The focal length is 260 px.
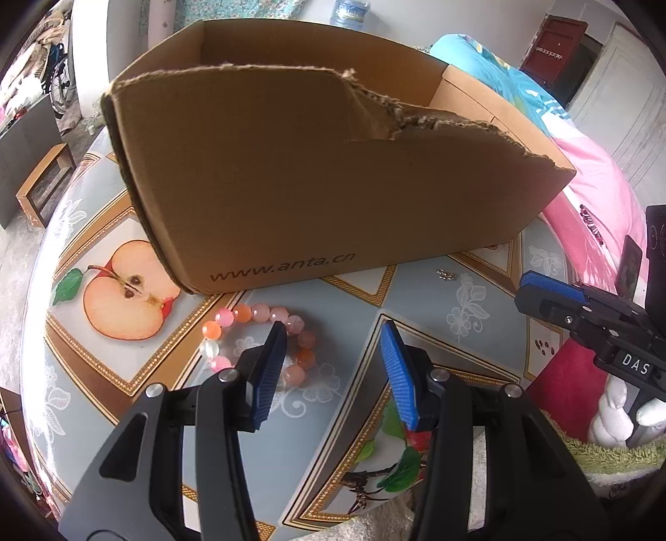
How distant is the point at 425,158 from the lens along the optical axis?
8.5 cm

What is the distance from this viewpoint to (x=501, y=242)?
0.225m

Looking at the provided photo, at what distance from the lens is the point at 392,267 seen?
172 millimetres

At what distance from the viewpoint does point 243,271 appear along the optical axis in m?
0.118

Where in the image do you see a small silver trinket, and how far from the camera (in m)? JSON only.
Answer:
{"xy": [446, 275], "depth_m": 0.183}

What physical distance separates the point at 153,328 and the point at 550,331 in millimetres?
328

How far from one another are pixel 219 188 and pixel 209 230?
2.1 centimetres

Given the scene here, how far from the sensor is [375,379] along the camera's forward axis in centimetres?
12.9

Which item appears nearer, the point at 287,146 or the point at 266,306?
the point at 287,146

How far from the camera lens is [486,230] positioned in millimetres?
176

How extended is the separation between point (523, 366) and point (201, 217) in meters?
0.239

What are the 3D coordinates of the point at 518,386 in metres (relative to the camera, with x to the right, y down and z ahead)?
(0.063, 0.042, 0.063)

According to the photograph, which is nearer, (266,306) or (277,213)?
(277,213)

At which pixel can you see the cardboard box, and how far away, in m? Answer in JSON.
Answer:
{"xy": [316, 175], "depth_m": 0.080}

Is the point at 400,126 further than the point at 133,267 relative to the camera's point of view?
No

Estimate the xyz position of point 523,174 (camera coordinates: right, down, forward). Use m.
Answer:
(0.111, -0.053, 0.113)

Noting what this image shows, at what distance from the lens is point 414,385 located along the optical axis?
7.5cm

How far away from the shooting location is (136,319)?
0.107 meters

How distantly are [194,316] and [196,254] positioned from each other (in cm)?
4.5
